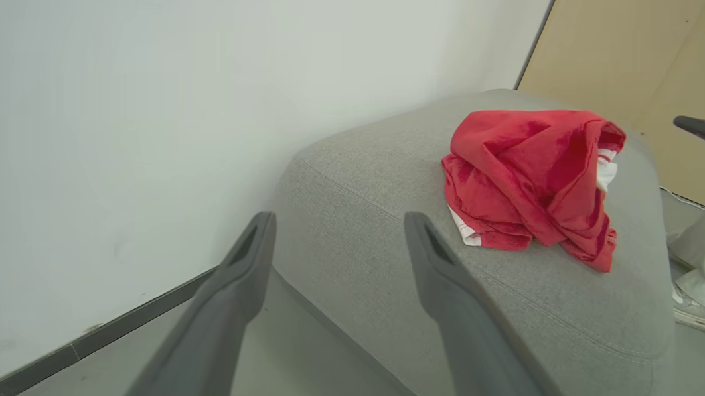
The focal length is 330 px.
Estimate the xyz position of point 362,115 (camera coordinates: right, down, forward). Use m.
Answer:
(0.025, -0.192, 0.737)

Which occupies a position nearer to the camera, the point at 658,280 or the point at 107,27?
the point at 107,27

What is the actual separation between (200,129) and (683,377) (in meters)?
1.045

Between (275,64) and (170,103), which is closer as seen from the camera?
(170,103)

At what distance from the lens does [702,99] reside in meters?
1.209

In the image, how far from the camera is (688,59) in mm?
1190

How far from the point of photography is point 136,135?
38.7 centimetres

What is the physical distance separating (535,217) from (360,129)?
329mm

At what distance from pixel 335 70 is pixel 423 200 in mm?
332

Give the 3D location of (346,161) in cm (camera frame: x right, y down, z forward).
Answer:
(-0.7, -5.3, 46.4)

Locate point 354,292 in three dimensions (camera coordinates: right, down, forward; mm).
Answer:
(3, 124, 440)

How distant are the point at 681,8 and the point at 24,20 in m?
1.914

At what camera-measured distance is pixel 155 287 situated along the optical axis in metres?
0.541

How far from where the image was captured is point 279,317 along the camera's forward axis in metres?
0.610

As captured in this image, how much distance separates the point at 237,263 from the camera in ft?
0.268

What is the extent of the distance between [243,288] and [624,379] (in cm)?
37.4

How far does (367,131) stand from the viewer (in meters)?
0.553

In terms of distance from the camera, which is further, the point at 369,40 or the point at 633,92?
the point at 633,92

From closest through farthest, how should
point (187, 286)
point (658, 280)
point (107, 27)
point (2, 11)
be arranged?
point (2, 11), point (107, 27), point (658, 280), point (187, 286)

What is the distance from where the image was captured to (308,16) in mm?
484

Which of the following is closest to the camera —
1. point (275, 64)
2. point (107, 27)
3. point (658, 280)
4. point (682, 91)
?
point (107, 27)

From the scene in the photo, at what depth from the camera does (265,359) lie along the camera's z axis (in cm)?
54.3

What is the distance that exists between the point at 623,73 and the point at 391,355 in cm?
162.3
